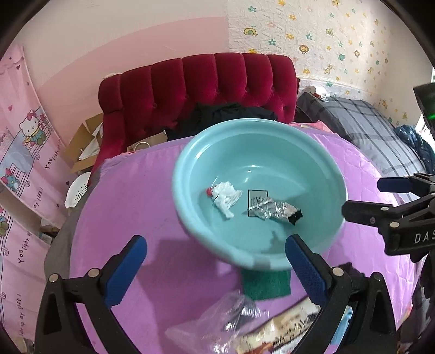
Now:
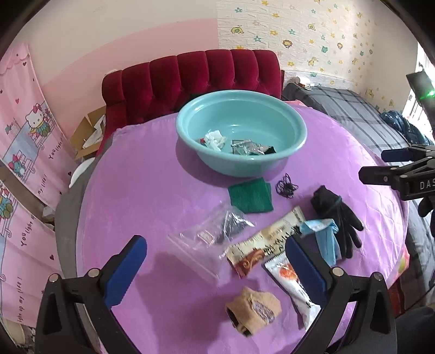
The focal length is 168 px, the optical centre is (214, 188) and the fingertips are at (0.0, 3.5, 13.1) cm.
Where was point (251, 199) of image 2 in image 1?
[267, 284]
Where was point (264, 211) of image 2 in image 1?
[280, 295]
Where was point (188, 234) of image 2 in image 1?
[190, 326]
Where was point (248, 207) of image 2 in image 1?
[262, 293]
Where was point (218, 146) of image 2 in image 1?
[231, 206]
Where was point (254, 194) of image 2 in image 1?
[271, 278]
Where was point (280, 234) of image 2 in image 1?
[294, 323]
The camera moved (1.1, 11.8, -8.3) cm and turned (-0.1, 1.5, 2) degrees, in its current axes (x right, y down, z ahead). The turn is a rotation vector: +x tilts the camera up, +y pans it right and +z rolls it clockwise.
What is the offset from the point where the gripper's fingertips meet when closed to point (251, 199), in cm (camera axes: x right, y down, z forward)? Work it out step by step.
Match in image 1: (267, 284)
Lens distortion: too large to triangulate
Depth ≈ 29.4 cm
Right of the camera ≈ 6.7 cm
Down from the camera ≈ 1.9 cm
Offset = (right, down, depth) - fingertips = (6.7, 1.9, 29.4) - (0.0, 3.5, 13.1) = (6.7, -1.6, 16.3) cm
Would closing now pinch that exact spot? no
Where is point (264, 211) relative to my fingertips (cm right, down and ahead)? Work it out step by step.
Match in image 1: (280, 295)
Lens distortion: too large to triangulate
Depth ≈ 28.4 cm
Right of the camera ≈ 8.8 cm
Down from the camera ≈ 4.0 cm
Offset = (right, down, depth) - fingertips = (8.8, 4.0, 28.4) - (0.0, 3.5, 13.1) = (8.8, 0.5, 15.3) cm
Would closing now pinch that exact spot? no
